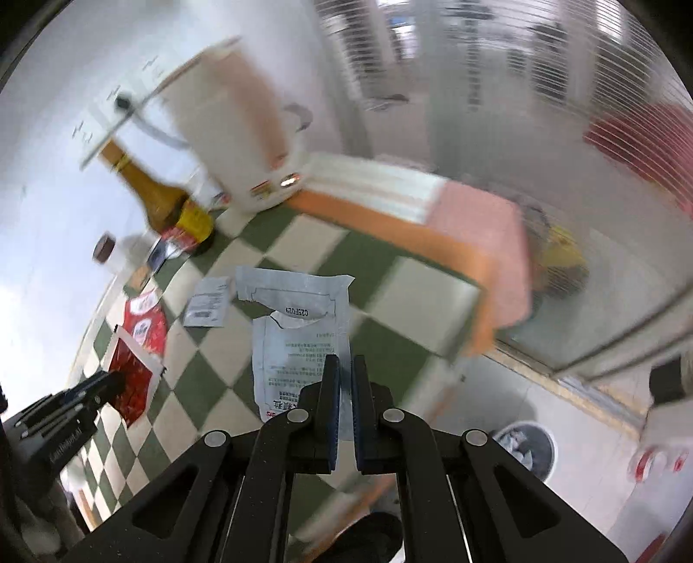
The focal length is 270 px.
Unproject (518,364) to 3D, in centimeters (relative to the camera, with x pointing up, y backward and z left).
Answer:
(-26.3, -82.8, -65.0)

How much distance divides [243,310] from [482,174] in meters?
0.427

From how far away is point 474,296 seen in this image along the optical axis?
0.717 feet

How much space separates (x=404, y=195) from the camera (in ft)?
0.939

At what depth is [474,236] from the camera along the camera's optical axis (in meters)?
0.248

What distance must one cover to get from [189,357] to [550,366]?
104.1 cm

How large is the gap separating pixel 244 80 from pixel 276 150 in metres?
0.104

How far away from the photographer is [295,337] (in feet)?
0.443

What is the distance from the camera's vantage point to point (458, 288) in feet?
0.737

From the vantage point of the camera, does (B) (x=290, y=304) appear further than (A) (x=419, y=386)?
No

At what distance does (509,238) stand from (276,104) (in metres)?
0.305

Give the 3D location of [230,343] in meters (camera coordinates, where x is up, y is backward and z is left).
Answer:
(-0.051, -0.260, 0.117)

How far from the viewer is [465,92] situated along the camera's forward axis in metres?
0.272

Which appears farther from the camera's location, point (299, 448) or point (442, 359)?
point (442, 359)

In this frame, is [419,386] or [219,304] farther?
[219,304]

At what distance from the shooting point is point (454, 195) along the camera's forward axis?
0.271 meters

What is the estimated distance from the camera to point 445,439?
7.0cm
